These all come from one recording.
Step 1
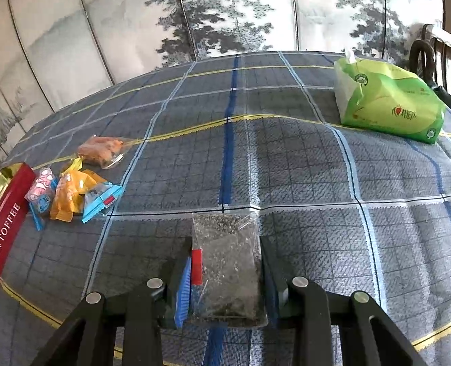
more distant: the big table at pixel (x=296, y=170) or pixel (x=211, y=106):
pixel (x=211, y=106)
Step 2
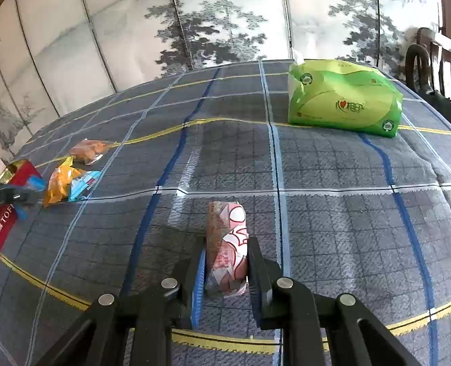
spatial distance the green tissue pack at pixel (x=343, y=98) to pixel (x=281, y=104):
10.4cm
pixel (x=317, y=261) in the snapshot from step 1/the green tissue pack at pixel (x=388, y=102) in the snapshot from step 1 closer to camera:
pixel (x=317, y=261) in the snapshot from step 1
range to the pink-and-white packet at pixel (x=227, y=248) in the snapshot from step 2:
10.1cm
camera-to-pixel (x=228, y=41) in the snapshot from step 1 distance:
79.4cm
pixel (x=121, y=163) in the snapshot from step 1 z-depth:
21.8cm
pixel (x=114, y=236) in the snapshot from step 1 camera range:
15.2cm
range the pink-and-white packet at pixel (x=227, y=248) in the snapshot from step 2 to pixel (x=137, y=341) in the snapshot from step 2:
6.3cm
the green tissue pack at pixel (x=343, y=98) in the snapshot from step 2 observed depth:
17.9cm
